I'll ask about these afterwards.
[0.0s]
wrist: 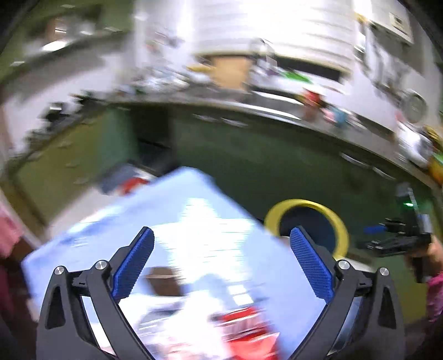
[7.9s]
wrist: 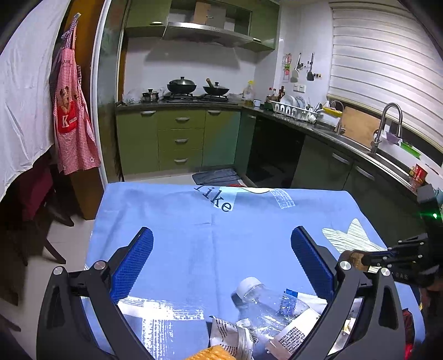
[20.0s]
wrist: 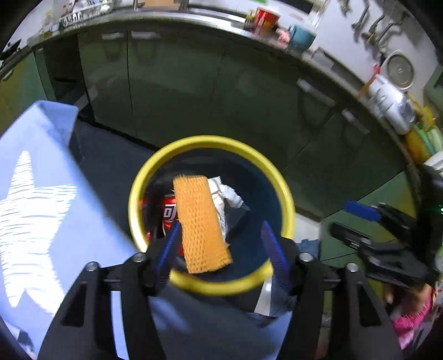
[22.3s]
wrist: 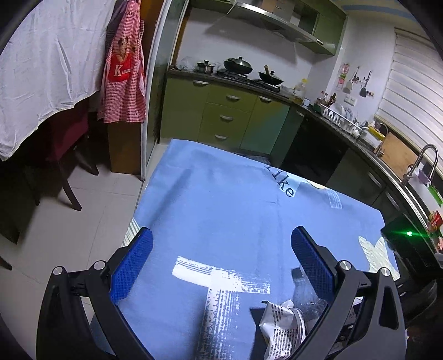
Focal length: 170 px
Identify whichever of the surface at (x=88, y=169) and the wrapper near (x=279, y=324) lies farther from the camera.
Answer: The surface at (x=88, y=169).
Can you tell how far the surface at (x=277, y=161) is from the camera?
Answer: About 1841 mm.
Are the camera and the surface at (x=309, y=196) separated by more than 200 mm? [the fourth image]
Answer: Yes.
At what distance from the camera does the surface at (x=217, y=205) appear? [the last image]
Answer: About 271 mm.
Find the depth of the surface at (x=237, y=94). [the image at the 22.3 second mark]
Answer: About 1496 mm.
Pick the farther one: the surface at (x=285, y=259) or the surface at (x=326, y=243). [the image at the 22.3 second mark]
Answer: The surface at (x=326, y=243).
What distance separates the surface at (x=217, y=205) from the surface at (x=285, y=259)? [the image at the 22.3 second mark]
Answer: About 136 mm.
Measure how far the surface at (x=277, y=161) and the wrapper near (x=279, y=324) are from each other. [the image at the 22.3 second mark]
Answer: About 1850 mm.
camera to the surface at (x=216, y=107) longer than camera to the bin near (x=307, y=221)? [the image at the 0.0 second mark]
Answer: Yes.
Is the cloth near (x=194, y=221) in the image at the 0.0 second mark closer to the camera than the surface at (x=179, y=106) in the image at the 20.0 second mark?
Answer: Yes.
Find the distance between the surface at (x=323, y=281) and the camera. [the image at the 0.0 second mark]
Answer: About 62 mm.
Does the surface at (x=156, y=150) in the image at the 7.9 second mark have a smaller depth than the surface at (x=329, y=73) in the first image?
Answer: No.
